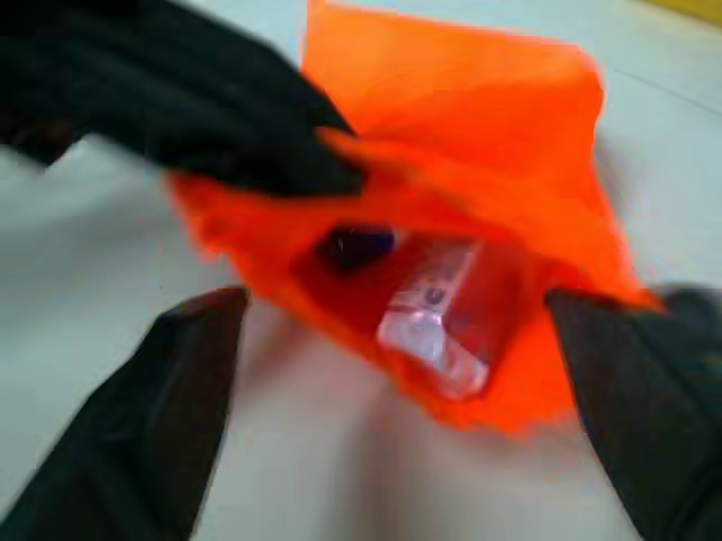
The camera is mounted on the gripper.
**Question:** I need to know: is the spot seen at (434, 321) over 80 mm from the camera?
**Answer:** yep

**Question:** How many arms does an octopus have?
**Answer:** Eight arms

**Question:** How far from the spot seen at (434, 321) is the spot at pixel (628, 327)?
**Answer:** about 66 mm

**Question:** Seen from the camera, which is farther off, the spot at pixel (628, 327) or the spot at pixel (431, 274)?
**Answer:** the spot at pixel (431, 274)

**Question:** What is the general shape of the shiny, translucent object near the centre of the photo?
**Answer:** Elongated and roughly box-like

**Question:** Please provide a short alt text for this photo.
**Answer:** An open orange pouch with small items inside lies on a pale surface among dark gripper parts.

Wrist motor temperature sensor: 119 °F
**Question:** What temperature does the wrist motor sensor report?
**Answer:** 119 °F

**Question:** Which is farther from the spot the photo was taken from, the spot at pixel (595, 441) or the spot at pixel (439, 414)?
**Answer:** the spot at pixel (439, 414)

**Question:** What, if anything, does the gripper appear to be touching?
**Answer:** A dark gripper part appears to be touching the upper edge of an orange pouch.

